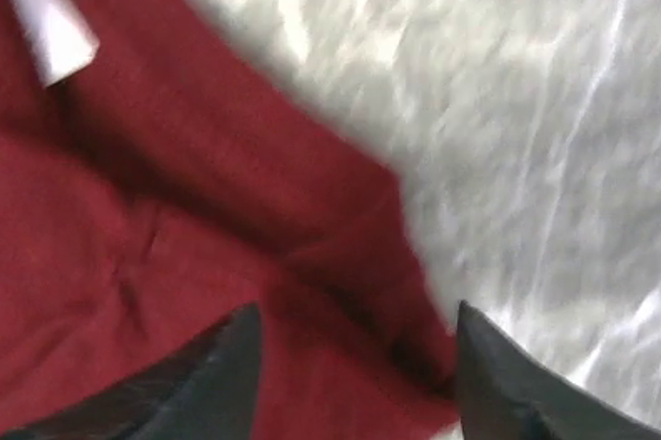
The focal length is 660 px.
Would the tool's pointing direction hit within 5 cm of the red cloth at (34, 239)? No
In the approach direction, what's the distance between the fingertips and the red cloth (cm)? 1.8
